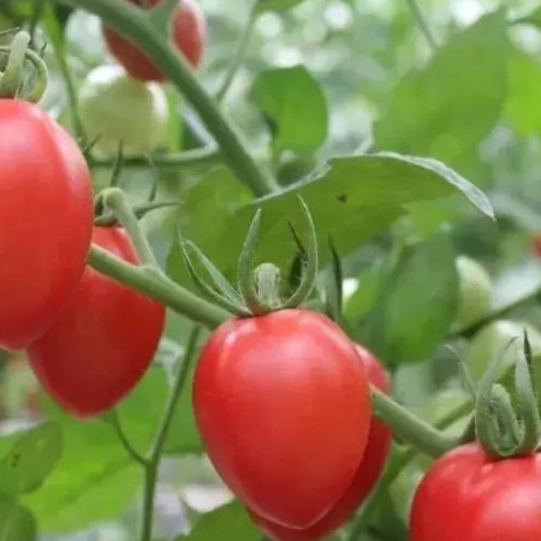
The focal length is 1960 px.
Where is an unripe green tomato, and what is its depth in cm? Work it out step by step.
Pixel: (123, 112)
Edges: (84, 81), (161, 146)
Size in the image = √((161 − 84)² + (146 − 81)²) = 101 px
True size ≈ 2.6 cm
Depth = focal length × true size / size in the image = 1960 × 2.6 / 101 = 50.5 cm
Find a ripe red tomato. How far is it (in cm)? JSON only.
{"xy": [4, 218], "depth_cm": 31.5}
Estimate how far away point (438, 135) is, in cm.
44.4
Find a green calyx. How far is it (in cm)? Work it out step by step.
Pixel: (251, 277)
Edges: (194, 280), (316, 266)
Size in the image = √((316 − 194)² + (280 − 266)²) = 123 px
True size ≈ 2.1 cm
Depth = focal length × true size / size in the image = 1960 × 2.1 / 123 = 33.5 cm
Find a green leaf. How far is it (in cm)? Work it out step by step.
Pixel: (330, 201)
Edges: (171, 254), (464, 179)
Size in the image = √((464 − 171)² + (254 − 179)²) = 302 px
True size ≈ 5.8 cm
Depth = focal length × true size / size in the image = 1960 × 5.8 / 302 = 37.6 cm
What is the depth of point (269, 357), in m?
0.325
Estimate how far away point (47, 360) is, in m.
0.373
